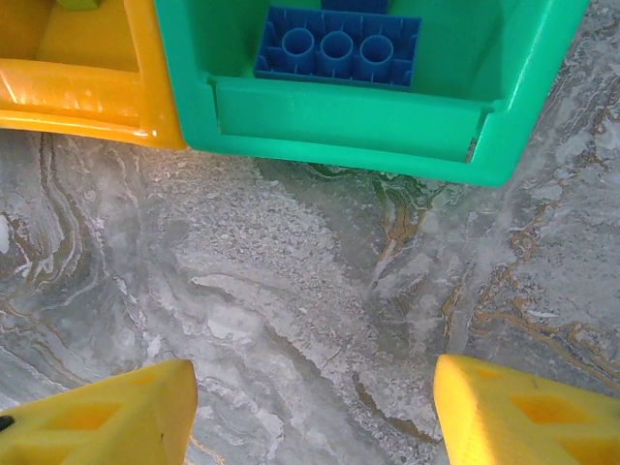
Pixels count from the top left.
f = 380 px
**Question:** How far does the camera sit from the green container seen at [349, 121]?
**Answer:** Approximately 0.130 m.

**Question:** Looking at this photo, what's the depth of the blue lego seen at [337, 48]?
**Answer:** Maybe 0.157 m.

**Question:** quick check: pixel [342, 101] or pixel [263, 291] closer to cam?
**Answer:** Pixel [342, 101], I think.

**Question:** the depth at pixel [229, 272]?
**Answer:** 0.167 m or so.

**Question:** Report the depth value at pixel [22, 401].
**Answer:** Depth: 0.169 m.

**Question:** Tell me the distance from the viewpoint to pixel [467, 302].
**Answer:** It's about 0.151 m away.

**Question:** Tell me the distance from the camera to pixel [583, 119].
**Answer:** The depth is 0.159 m.

